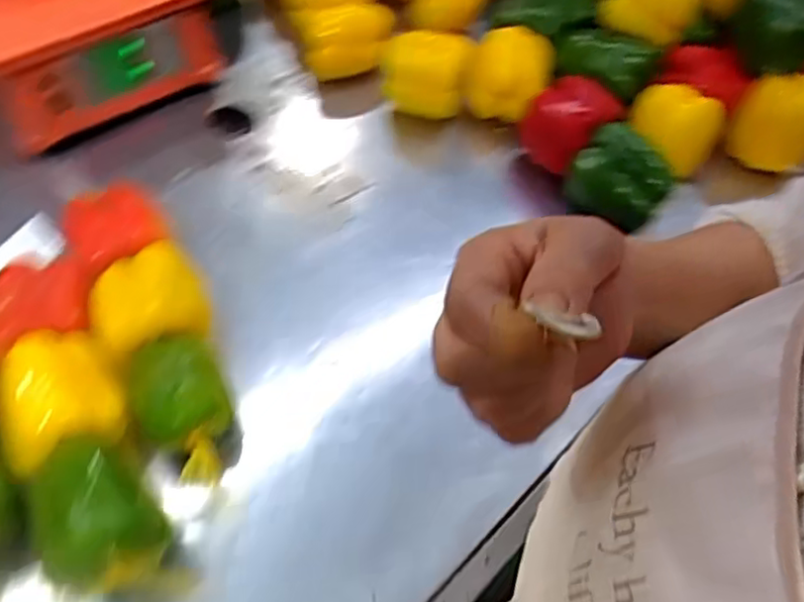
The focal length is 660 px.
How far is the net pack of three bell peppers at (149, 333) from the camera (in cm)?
56.6
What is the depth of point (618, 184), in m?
0.666
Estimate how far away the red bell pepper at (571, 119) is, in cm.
72.1
